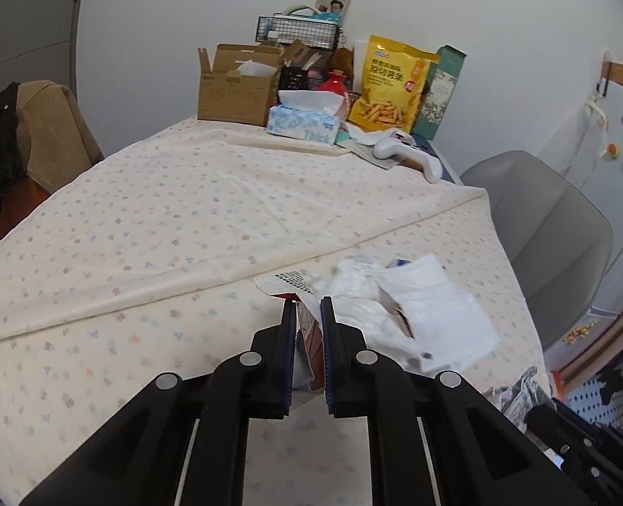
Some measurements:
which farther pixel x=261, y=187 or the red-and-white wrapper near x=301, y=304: pixel x=261, y=187
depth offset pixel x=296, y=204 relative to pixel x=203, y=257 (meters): 0.094
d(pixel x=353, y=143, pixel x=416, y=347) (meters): 0.486
